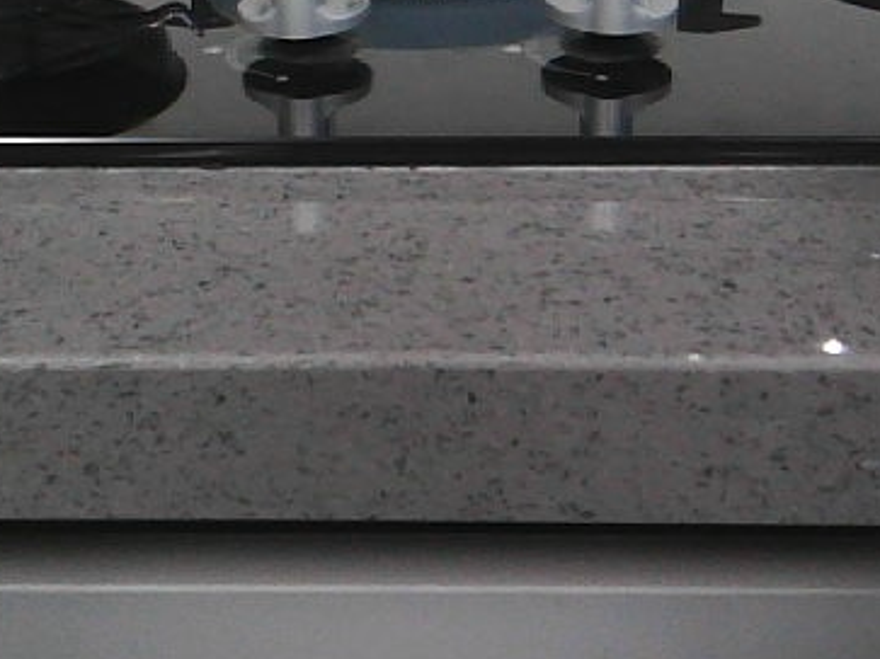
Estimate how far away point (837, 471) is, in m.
0.241
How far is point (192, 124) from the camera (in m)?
0.867
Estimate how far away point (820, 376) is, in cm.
23.3
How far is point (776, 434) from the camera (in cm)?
23.8
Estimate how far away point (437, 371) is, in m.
0.234
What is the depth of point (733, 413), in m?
0.236
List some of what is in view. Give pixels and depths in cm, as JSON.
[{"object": "black glass cooktop", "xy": [442, 73], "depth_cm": 85.2}]
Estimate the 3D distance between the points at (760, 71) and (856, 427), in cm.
62.7
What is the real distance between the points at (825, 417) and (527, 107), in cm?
62.8
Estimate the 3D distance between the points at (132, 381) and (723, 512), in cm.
12.3
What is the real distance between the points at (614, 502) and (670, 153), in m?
0.100
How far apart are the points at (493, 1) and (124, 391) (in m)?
0.242
